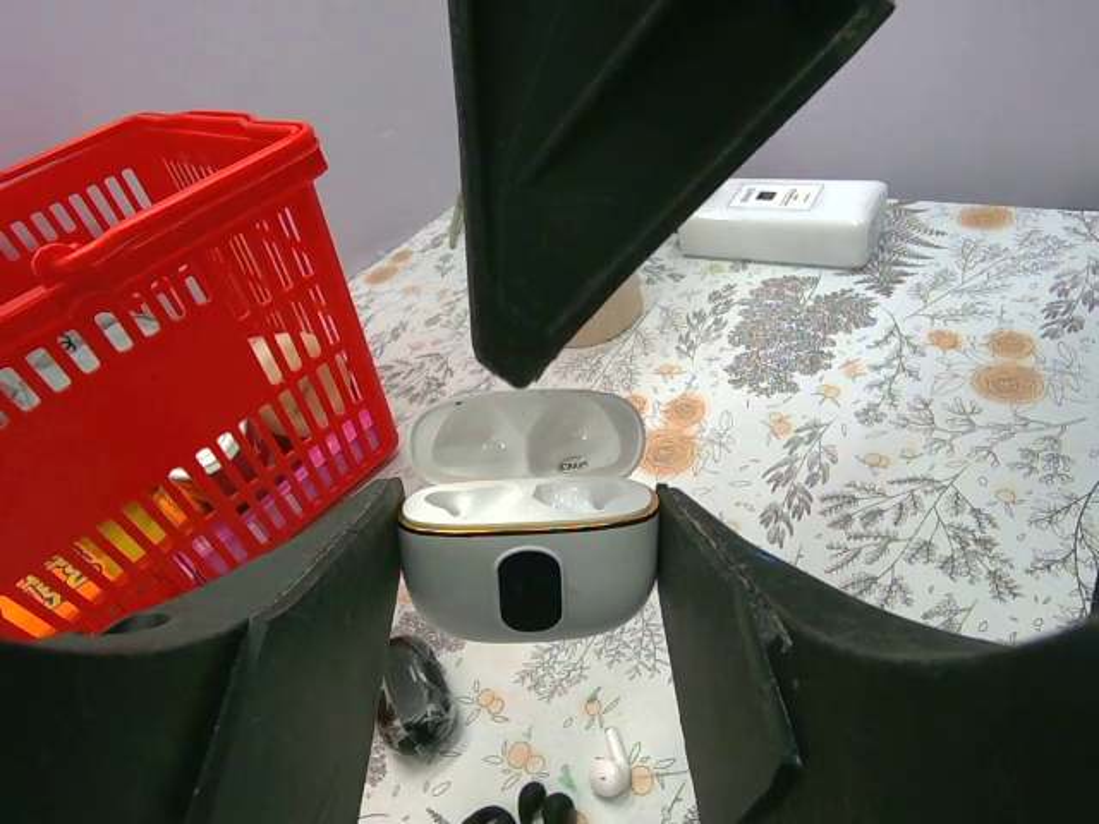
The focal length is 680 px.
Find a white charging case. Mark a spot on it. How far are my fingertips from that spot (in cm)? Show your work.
Where the fingertips would meet: pixel (529, 499), depth ≈ 14.9 cm
White charging case: pixel (528, 545), depth ≈ 12.7 cm
Forward = object depth − fingertip depth = 12.7 − 14.9 = -2.2 cm
Right of the fingertips ≈ 0.0 cm
Down from the fingertips ≈ 0.6 cm
Total distance = √(forward² + right² + down²) = √((-2.2)² + 0.0² + 0.6²) = 2.3 cm
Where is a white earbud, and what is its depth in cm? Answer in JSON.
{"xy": [608, 776], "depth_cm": 30.8}
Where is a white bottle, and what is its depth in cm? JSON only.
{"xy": [826, 224], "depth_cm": 54.3}
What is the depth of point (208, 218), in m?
0.338
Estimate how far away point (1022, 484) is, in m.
0.369
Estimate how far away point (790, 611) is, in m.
0.079
